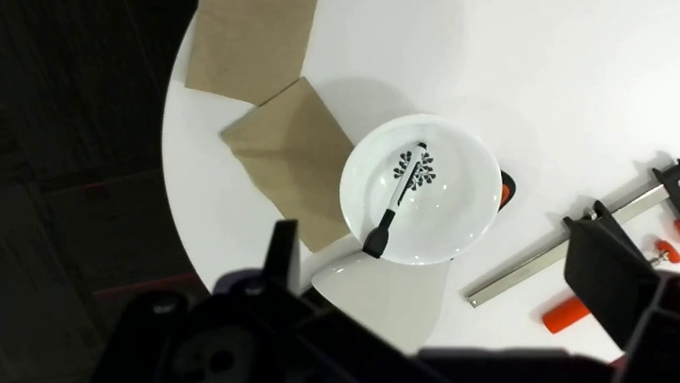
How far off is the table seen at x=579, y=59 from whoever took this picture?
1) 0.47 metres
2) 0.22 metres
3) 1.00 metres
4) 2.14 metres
1

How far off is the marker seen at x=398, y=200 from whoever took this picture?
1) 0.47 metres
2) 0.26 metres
1

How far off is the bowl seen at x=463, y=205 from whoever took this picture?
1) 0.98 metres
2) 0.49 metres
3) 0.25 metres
2

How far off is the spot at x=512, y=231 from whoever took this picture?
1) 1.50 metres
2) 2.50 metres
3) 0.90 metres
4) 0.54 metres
4

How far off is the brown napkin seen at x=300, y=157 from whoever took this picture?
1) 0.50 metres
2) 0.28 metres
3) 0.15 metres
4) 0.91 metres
1

